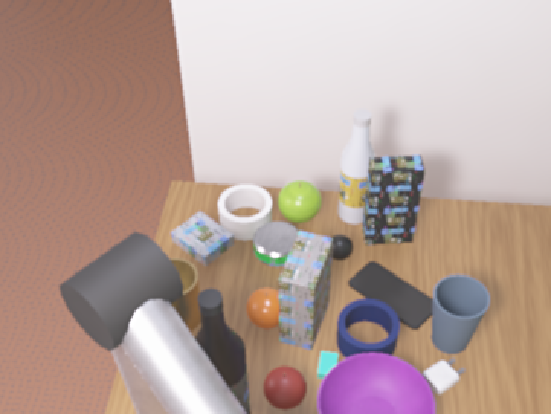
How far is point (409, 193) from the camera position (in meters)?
1.29

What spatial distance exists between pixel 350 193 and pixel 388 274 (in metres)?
0.16

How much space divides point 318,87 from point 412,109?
0.20 meters

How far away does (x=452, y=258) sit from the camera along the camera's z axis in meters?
1.36

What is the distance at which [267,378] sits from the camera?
44.54 inches

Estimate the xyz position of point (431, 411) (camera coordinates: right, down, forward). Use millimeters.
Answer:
(227, 298, 1094)

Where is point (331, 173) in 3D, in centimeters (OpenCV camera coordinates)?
(12.8, -7.6, 173.9)

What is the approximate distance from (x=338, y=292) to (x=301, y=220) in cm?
16.1

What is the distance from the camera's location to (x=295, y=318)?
46.32 inches

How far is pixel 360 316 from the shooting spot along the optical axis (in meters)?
1.25

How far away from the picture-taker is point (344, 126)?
163.9 cm

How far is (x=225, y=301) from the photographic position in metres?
1.30

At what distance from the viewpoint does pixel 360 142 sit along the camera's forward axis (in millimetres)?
1302

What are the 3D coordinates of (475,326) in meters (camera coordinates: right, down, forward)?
(0.306, 0.182, 1.155)

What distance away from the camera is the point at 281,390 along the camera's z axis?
3.641 feet
